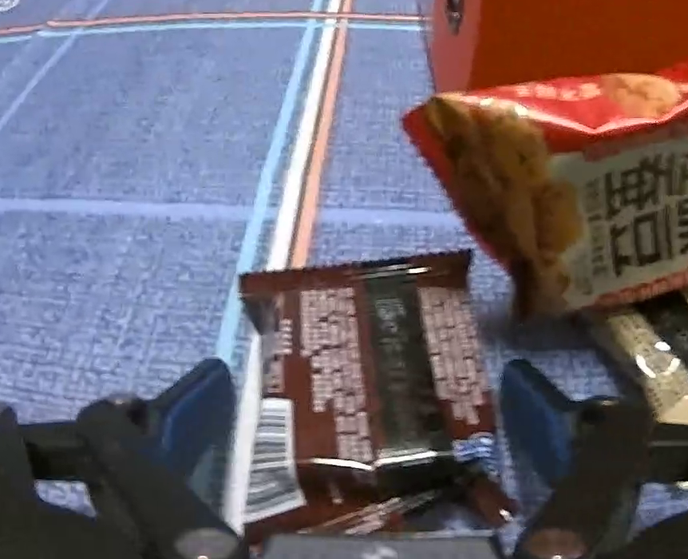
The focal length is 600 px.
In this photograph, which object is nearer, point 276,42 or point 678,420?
point 678,420

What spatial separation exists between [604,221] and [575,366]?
0.181 feet

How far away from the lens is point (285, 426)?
128 millimetres

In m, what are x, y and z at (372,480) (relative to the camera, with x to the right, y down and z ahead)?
(0.006, 0.043, 0.122)

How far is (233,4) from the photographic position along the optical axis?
0.33m

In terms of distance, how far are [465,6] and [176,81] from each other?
0.15 metres

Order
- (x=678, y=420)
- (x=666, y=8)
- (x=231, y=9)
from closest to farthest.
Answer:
(x=678, y=420)
(x=666, y=8)
(x=231, y=9)

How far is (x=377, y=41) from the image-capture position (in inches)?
11.81

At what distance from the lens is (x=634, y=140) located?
11.4cm

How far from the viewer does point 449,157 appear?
0.13m

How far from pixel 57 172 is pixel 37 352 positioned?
0.306 ft

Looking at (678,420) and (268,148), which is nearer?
(678,420)

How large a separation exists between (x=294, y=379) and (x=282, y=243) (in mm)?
78

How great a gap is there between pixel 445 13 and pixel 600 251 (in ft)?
0.47

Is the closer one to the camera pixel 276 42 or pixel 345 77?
pixel 345 77

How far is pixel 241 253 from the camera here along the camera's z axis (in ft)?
0.66

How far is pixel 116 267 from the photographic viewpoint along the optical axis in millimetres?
198

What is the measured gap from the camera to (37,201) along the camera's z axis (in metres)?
0.22

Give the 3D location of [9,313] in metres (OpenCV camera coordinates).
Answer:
(-0.116, 0.014, 0.184)

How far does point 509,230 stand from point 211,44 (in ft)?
0.74

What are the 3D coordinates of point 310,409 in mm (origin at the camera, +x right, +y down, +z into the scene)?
(-8, 29, 130)

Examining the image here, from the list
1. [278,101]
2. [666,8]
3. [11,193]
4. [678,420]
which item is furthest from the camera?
[278,101]

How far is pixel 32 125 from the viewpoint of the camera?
0.26 meters
